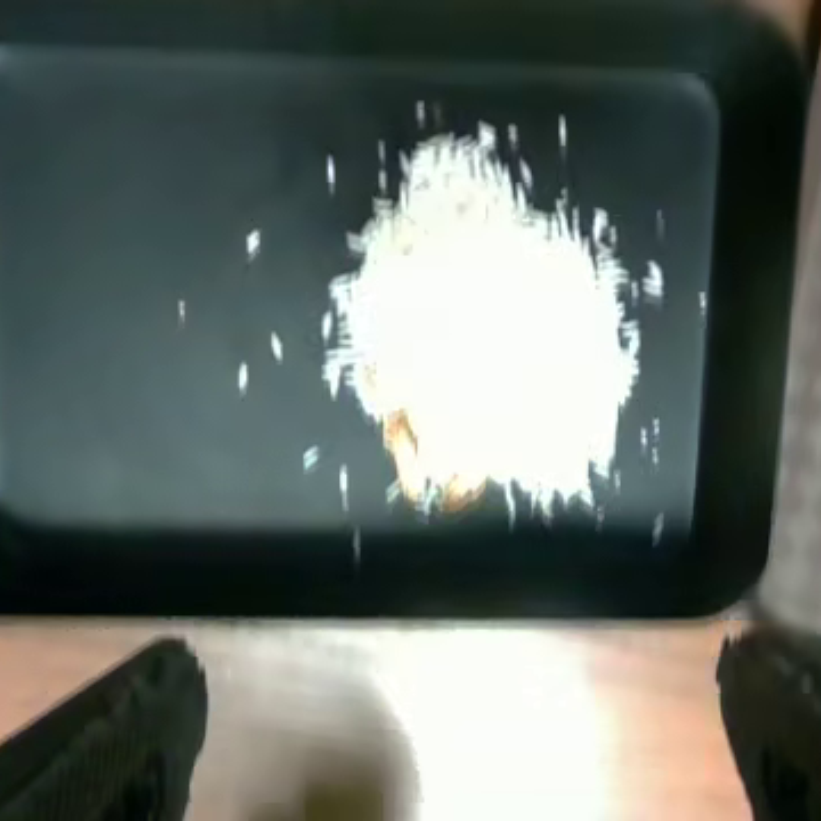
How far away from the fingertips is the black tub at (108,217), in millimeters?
211 mm from the fingertips.
